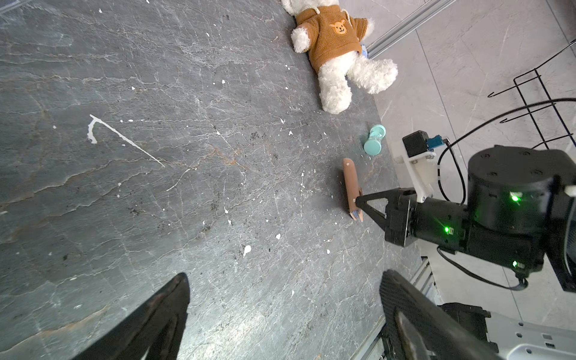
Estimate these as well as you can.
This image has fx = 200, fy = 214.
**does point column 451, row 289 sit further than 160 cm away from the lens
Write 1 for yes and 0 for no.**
0

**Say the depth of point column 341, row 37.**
43.3 cm

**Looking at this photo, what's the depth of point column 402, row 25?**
69.3 cm

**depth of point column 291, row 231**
30.0 cm

